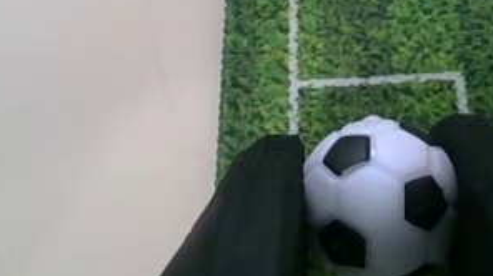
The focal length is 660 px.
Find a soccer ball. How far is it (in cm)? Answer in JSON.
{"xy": [380, 202], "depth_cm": 7.9}
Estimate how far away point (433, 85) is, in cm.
11.8
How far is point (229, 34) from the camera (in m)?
0.128
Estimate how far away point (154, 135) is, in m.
0.121
